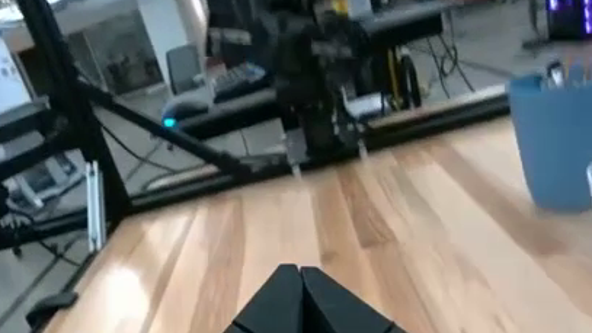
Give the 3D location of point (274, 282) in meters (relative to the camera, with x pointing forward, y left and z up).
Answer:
(0.093, 0.004, -0.023)

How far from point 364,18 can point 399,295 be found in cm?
107.7

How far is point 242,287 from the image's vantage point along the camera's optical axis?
482 millimetres

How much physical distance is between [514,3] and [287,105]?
570.4cm

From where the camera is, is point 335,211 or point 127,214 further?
point 127,214

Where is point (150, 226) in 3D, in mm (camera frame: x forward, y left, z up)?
(720, 228, -93)

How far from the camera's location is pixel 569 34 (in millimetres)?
4667

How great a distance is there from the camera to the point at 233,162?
76.6 centimetres

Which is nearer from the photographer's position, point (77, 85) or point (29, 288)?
point (77, 85)

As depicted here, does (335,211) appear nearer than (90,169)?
Yes

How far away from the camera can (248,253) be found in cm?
54.6

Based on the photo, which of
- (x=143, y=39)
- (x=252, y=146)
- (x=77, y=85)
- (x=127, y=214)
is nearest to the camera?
(x=77, y=85)

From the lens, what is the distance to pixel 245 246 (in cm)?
56.9

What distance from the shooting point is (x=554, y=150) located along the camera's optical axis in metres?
0.441

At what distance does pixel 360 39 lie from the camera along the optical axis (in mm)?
584

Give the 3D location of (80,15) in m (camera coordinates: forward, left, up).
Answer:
(4.783, 2.204, 1.545)

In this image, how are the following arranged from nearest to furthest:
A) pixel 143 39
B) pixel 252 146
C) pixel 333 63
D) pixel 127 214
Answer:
pixel 333 63
pixel 127 214
pixel 252 146
pixel 143 39

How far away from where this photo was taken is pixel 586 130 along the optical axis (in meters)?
0.425

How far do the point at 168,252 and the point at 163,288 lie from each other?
95 millimetres

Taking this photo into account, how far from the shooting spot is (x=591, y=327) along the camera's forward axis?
1.060 feet

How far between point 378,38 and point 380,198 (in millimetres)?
657

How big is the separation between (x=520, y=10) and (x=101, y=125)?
18.804 ft

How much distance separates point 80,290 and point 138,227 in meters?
0.170
